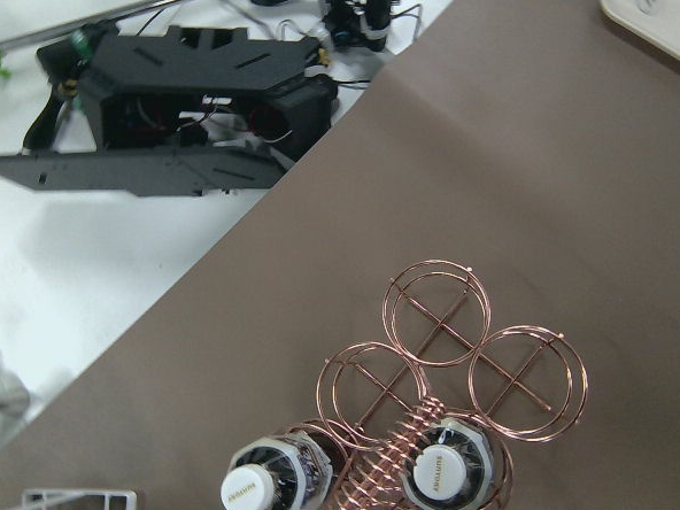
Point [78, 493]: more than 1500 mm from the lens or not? nope
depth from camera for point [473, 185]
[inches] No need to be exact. 22 in from the camera.
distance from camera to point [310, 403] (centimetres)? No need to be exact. Somewhere near 56 cm.
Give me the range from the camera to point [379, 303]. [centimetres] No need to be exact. The depth is 56 cm.
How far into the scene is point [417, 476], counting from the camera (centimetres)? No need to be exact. Its depth is about 38 cm.
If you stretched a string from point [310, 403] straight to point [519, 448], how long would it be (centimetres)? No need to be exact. Roughly 21 cm in a straight line.
